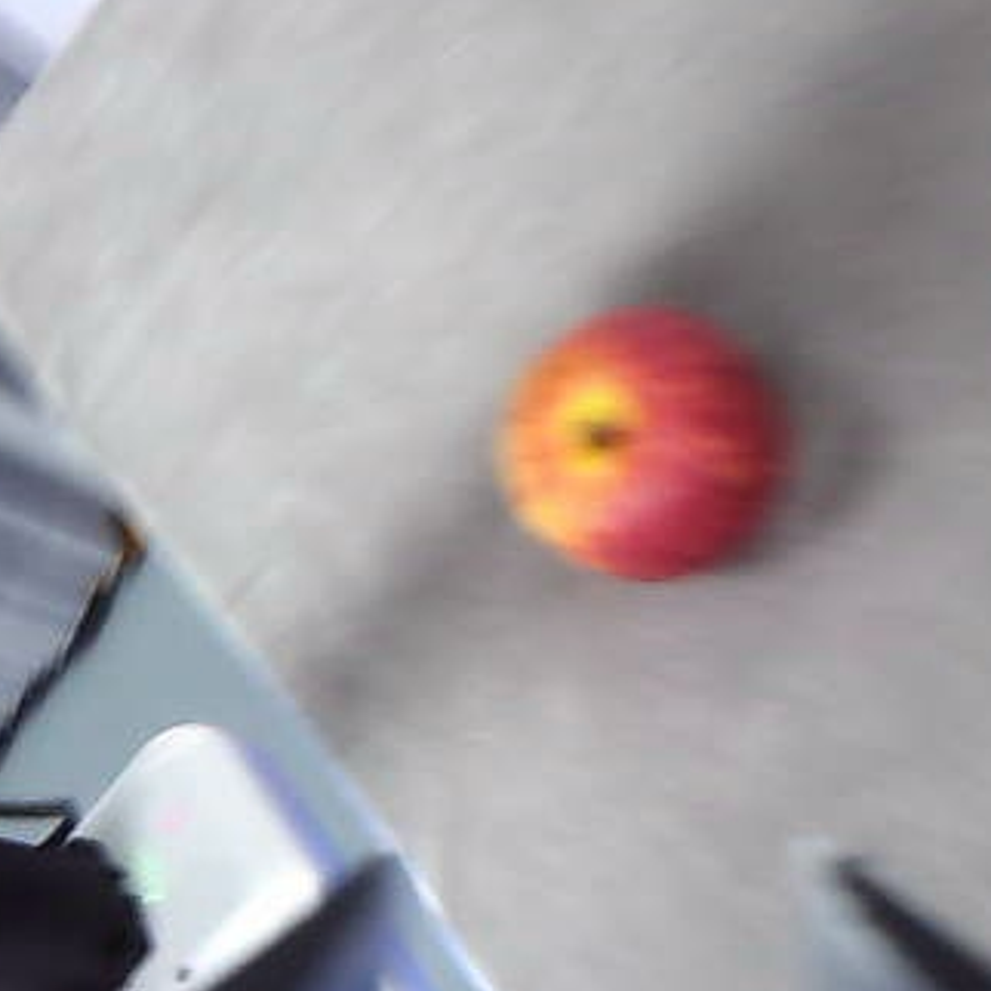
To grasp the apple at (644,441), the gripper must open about 7.6 cm.
